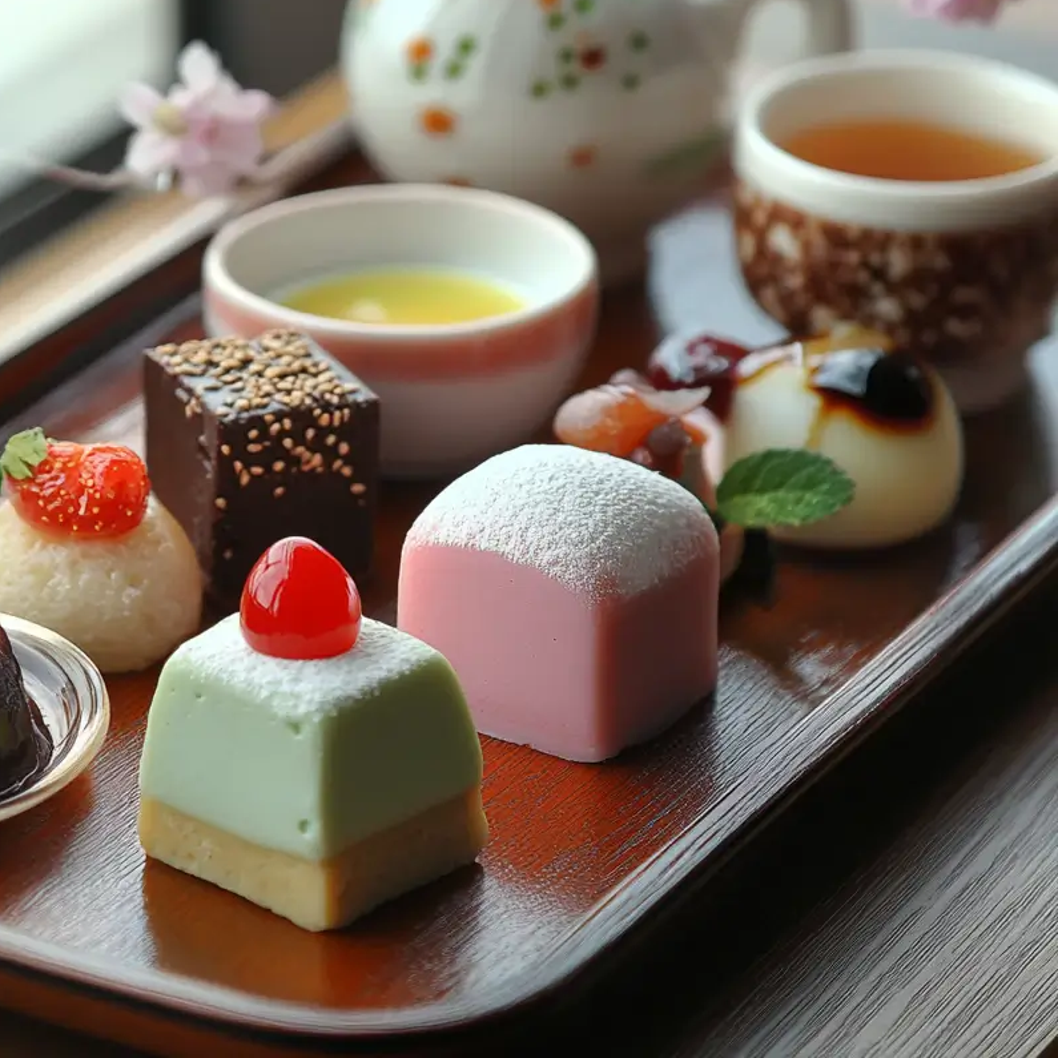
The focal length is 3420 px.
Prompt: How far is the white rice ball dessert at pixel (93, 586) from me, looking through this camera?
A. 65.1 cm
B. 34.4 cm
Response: A.

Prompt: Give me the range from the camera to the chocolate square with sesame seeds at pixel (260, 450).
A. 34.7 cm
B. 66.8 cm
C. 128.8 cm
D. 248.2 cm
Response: B.

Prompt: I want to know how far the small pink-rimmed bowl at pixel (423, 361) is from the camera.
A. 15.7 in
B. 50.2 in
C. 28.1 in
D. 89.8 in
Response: C.

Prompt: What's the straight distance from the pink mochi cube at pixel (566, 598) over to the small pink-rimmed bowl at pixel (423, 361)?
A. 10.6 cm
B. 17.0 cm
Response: A.

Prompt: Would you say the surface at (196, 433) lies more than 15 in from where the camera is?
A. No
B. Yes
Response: B.

